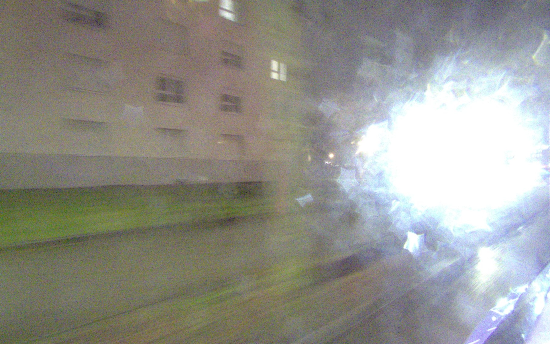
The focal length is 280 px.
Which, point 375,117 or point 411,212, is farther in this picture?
point 375,117

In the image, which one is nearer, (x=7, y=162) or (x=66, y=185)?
(x=7, y=162)

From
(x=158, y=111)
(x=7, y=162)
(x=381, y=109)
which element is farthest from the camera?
(x=381, y=109)

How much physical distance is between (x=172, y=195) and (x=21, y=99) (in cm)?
714

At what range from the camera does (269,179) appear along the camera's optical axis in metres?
19.3

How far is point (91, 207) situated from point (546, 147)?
147 ft

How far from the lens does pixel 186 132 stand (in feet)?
50.6

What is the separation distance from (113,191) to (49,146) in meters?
3.61

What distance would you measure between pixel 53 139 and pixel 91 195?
4.30m

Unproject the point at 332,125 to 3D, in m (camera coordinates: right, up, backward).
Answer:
(11.94, 8.00, -55.27)

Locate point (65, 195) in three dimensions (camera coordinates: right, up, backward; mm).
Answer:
(-6673, -827, -9221)

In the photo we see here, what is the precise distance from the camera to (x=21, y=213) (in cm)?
631

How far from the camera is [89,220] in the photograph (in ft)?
19.3

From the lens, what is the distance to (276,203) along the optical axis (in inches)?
346

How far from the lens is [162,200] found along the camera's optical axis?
890 centimetres

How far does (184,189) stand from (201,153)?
3.86 m

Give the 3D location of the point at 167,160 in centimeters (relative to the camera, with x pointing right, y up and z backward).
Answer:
(-541, 43, -1479)

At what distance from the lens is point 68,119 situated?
12.1 meters

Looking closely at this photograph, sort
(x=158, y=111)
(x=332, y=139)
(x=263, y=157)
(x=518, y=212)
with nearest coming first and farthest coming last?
1. (x=518, y=212)
2. (x=158, y=111)
3. (x=263, y=157)
4. (x=332, y=139)

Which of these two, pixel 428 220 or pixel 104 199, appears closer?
pixel 428 220

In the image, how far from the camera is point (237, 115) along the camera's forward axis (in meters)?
17.6

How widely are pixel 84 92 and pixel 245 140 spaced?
28.6ft

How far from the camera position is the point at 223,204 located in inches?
338
